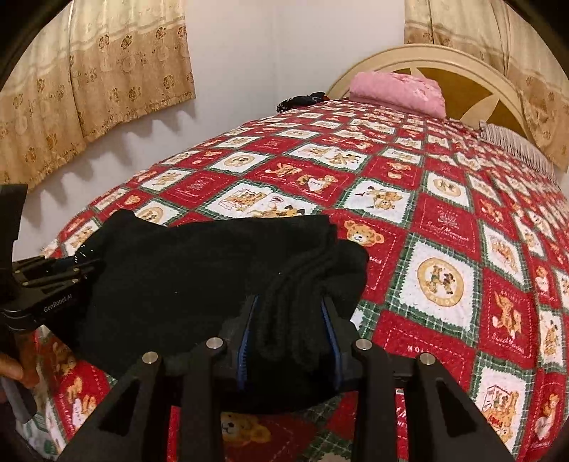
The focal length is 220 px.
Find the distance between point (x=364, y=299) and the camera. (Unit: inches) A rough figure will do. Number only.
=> 6
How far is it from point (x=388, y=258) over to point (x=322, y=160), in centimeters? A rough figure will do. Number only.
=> 23
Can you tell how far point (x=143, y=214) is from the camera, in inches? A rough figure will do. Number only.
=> 11
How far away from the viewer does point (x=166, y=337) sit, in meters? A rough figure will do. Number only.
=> 0.12
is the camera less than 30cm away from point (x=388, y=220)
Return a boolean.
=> True
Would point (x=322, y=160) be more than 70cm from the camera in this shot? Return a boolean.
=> False
